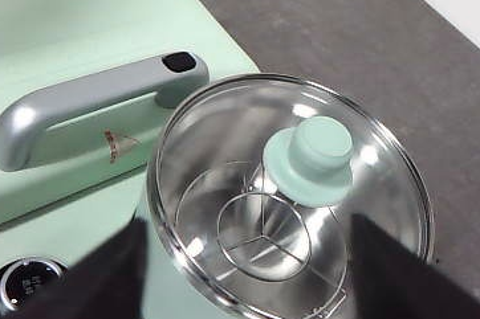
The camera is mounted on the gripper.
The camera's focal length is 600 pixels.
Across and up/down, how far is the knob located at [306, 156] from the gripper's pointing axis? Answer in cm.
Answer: Right by 2.8 cm, then down by 5.9 cm.
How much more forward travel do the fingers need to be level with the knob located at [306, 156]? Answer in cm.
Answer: 15.0 cm.
